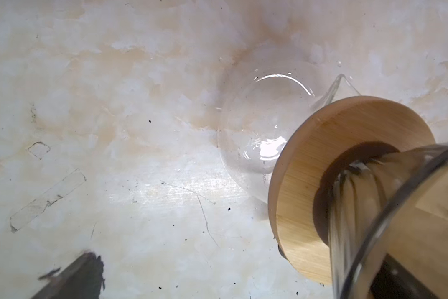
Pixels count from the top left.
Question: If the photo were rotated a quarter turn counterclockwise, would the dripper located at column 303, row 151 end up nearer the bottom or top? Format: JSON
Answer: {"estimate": "top"}

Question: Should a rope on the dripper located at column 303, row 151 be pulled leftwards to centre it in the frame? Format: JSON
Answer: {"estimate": "yes"}

